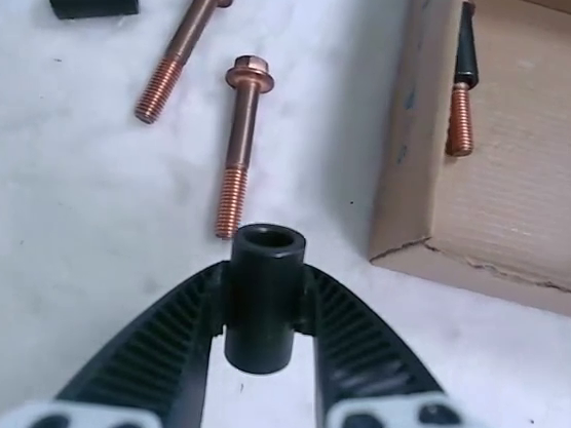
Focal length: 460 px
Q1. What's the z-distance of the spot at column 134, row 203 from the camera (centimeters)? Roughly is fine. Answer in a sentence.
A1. Seen from the camera, the spot at column 134, row 203 lies at a depth of 18 centimeters.

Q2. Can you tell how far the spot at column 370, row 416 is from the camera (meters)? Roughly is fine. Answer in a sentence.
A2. Relative to the camera, the spot at column 370, row 416 sits at a depth of 0.08 meters.

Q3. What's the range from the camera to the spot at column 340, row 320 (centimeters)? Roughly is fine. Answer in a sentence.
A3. The estimated depth of the spot at column 340, row 320 from the camera is 10 centimeters.

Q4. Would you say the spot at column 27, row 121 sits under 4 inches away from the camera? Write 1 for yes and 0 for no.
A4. 0

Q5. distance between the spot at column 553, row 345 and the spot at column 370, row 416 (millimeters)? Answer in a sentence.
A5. The spot at column 370, row 416 lies at a distance from the spot at column 553, row 345 of about 147 millimeters.

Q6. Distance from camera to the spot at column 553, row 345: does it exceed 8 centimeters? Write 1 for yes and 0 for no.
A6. 1

